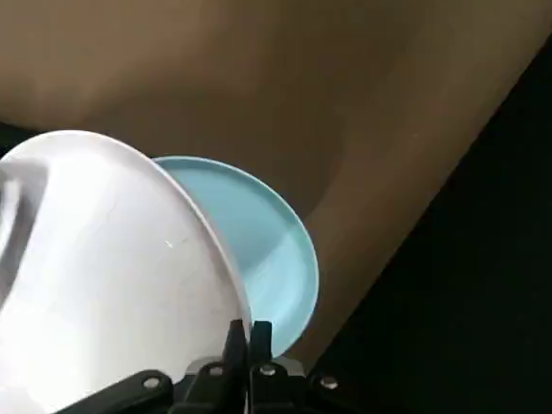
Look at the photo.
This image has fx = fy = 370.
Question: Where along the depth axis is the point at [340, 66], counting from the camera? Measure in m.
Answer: 0.332 m

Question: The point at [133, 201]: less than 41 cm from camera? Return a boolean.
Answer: True

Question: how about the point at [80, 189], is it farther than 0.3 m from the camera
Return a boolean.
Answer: False

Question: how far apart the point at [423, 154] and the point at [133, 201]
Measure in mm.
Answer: 436 mm

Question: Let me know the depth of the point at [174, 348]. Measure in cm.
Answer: 17.1 cm

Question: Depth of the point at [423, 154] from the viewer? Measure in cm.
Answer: 50.6 cm

